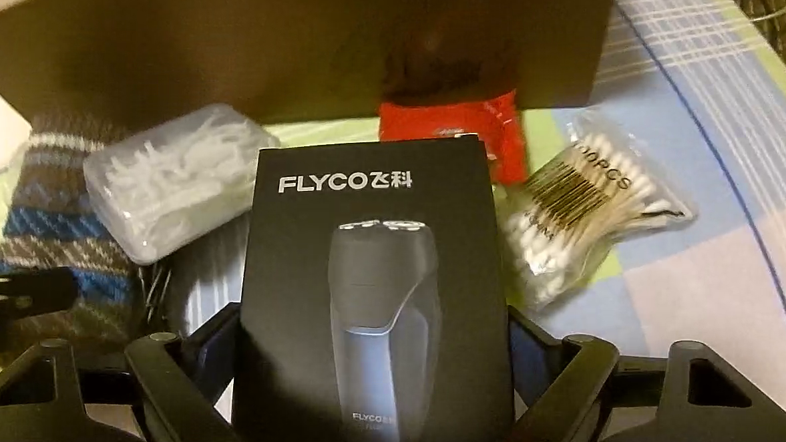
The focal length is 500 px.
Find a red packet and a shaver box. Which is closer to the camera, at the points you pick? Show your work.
Red packet: pixel (492, 119), depth ~ 21.4 cm
Shaver box: pixel (373, 342), depth ~ 11.9 cm
Depths: 11.9 < 21.4
Closer to the camera: shaver box
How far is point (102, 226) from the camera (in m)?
0.220
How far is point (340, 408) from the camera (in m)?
0.113
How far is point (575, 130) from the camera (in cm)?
22.0
